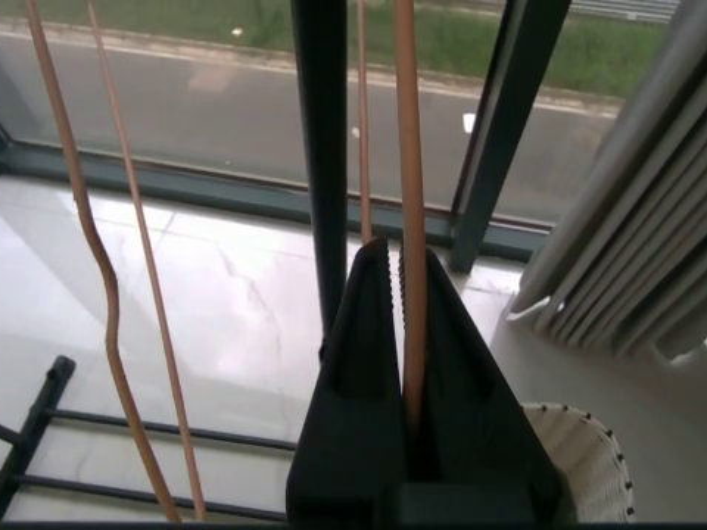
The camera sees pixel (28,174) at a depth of 151.6 cm.
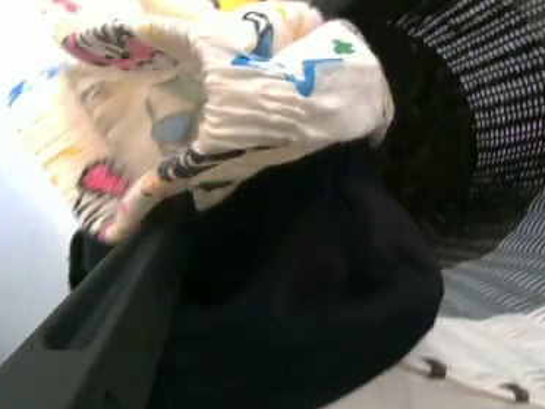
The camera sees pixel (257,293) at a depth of 16.1 cm.
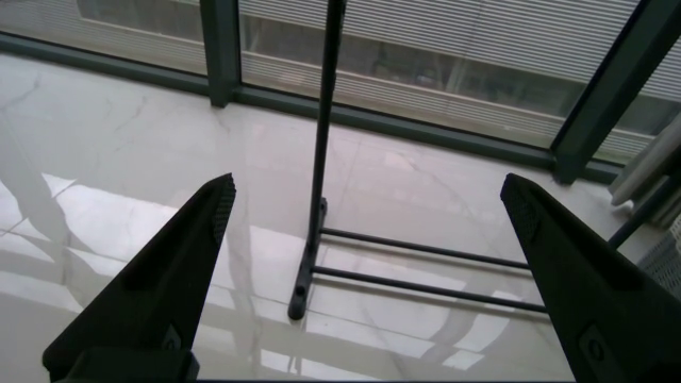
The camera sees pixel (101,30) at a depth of 156.2 cm.
